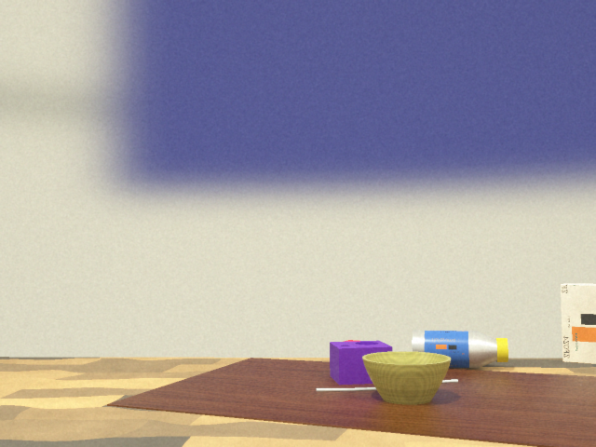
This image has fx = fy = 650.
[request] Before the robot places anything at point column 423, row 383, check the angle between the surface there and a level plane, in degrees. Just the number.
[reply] 63
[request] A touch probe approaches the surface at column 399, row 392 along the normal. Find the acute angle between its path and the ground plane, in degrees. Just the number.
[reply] 30
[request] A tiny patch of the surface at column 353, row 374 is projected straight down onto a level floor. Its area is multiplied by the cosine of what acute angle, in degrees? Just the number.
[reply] 90
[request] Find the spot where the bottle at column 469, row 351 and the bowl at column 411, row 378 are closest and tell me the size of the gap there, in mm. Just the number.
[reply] 134
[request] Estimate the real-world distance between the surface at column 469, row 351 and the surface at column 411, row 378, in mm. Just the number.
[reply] 224
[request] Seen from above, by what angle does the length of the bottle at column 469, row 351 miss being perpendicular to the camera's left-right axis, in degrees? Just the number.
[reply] 77
